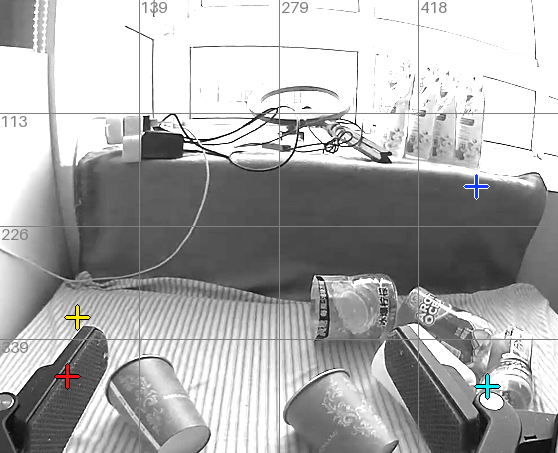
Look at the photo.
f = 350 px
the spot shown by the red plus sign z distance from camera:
75mm
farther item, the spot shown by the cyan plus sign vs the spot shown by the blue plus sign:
The spot shown by the blue plus sign
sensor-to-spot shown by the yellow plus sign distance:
397mm
